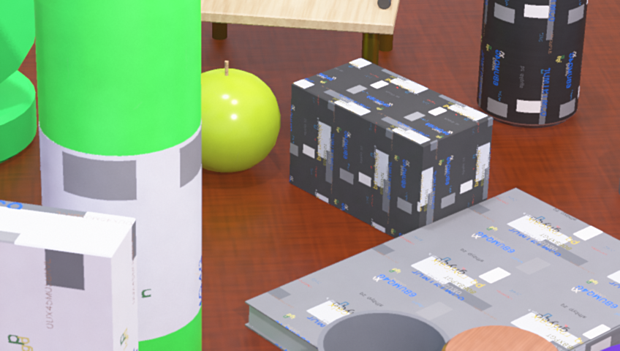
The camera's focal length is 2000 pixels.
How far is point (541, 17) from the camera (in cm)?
140.2
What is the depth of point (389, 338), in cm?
106.7
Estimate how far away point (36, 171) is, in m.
1.368
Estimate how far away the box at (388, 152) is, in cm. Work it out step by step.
Real size ≈ 14.2 cm
Edge pixels: (291, 109), (486, 197)
Size in the image = √((486 − 291)² + (197 − 109)²) = 214 px
Depth = focal length × real size / size in the image = 2000 × 14.2 / 214 = 132.7 cm
